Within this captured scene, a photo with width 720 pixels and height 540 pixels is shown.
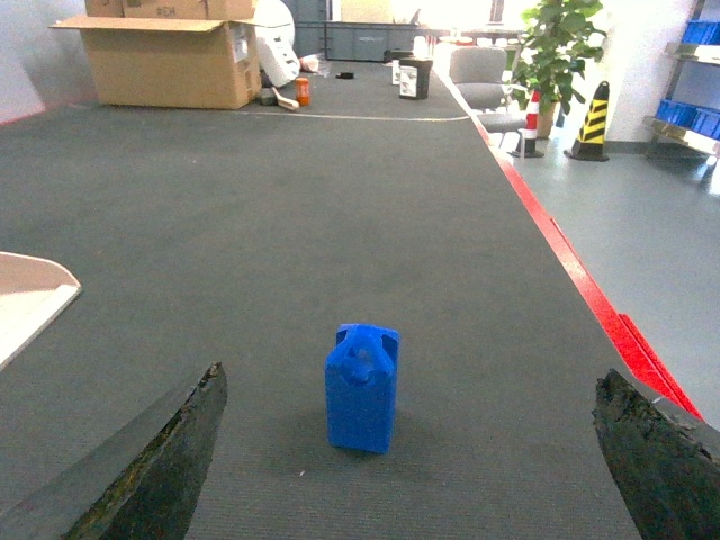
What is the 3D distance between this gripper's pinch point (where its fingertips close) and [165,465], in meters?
0.051

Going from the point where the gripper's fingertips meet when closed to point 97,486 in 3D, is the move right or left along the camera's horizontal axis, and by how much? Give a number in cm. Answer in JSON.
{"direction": "left", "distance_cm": 4.7}

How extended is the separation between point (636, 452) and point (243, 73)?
1.604 metres

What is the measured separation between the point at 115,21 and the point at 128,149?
1.700 ft

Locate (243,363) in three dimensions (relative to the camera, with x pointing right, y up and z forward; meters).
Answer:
(-0.114, -0.079, 0.419)

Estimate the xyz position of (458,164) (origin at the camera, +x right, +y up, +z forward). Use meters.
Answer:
(0.198, 0.249, 0.979)

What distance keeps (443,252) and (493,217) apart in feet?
0.540

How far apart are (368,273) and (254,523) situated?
336 mm

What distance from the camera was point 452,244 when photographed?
2.145ft

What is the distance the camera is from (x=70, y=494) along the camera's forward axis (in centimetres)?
6.1

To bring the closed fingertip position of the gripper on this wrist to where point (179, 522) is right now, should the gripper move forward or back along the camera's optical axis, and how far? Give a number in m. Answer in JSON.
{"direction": "back", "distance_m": 0.020}

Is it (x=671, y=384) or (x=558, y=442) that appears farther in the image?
(x=671, y=384)

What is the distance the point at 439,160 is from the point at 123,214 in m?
0.643

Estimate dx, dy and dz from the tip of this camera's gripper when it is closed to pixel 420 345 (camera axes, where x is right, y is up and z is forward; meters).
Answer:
(0.043, -0.043, 0.343)

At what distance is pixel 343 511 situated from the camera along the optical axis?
0.295m

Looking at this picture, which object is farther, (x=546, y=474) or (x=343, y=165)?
(x=343, y=165)

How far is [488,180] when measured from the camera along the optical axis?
0.899m

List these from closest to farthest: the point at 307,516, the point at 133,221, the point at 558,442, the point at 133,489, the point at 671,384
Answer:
1. the point at 133,489
2. the point at 307,516
3. the point at 558,442
4. the point at 671,384
5. the point at 133,221

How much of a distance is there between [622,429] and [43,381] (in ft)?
1.496

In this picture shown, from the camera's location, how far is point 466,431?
352mm

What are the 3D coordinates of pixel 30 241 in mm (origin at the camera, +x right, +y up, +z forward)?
(-470, 54, 629)

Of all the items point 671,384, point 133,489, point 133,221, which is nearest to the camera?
point 133,489

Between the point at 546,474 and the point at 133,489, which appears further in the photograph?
the point at 546,474

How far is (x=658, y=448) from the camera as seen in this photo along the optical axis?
0.079m

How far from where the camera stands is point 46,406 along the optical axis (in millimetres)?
368

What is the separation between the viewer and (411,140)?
1.141 m

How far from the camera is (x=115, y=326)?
0.466 meters
